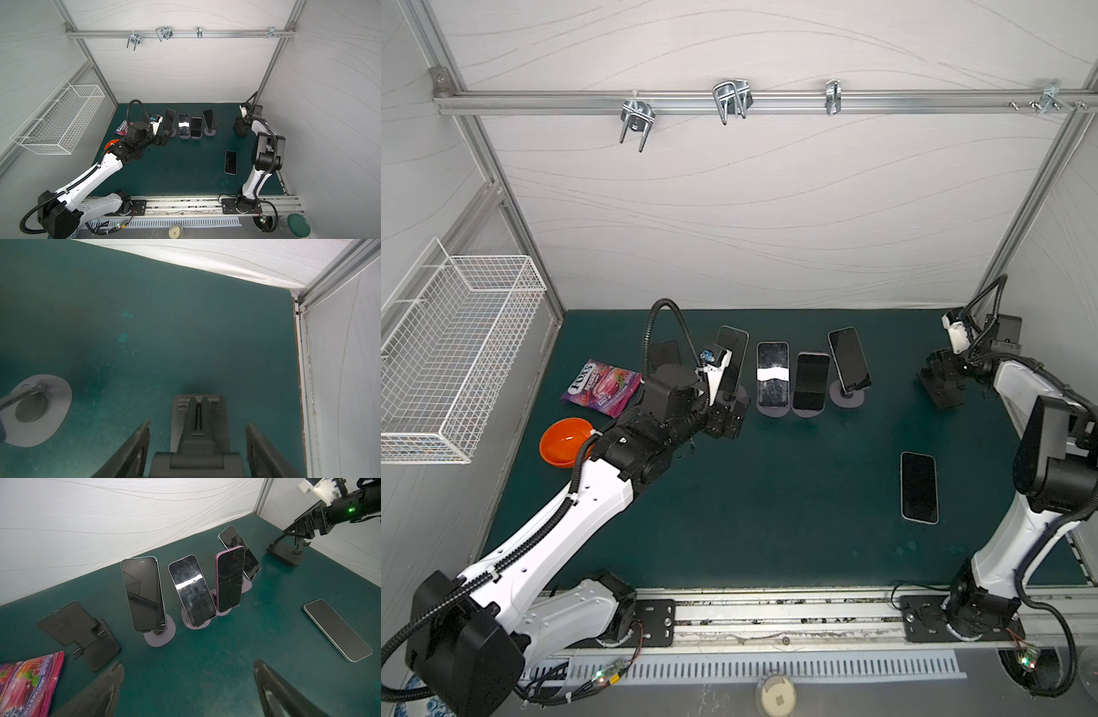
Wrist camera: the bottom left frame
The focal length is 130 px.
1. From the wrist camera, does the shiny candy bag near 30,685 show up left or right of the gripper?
Left, that's it.
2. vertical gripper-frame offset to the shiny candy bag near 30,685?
About 188 mm down.
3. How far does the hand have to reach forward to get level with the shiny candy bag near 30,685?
About 105 mm along the axis.
